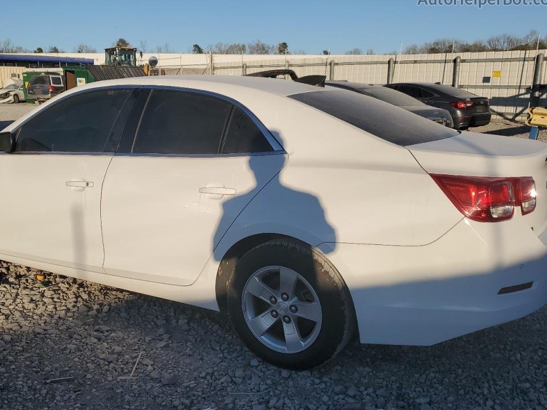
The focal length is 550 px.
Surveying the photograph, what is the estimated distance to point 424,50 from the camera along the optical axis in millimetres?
51087

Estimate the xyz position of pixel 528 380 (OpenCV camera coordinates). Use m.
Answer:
(1.44, 1.00, 3.17)

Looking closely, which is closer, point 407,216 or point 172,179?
point 407,216

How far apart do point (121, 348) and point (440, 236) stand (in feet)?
6.79

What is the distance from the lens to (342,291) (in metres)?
2.90

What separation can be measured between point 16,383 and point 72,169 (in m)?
1.44

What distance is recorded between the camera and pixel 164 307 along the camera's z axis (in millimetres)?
4026

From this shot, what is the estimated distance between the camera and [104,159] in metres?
3.60

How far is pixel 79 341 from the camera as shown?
3.50 metres

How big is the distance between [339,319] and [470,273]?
694 mm

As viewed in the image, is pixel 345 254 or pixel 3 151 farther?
pixel 3 151

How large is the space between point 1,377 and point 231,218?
160 centimetres

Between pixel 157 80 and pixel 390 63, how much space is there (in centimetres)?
2296

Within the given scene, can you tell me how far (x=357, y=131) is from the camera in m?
3.05

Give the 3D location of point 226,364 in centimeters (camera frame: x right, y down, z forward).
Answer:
(-29, 97, 329)

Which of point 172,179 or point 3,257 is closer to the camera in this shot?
point 172,179

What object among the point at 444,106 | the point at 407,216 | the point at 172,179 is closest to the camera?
the point at 407,216

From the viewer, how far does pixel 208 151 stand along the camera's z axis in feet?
10.8

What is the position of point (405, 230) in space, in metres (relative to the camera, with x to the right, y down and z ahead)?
(0.65, 0.13, 2.76)

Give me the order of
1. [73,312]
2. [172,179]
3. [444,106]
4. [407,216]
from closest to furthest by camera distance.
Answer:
[407,216] → [172,179] → [73,312] → [444,106]

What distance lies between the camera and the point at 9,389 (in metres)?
2.90

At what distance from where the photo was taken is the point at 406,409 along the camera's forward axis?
289 cm

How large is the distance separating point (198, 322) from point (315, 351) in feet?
3.62
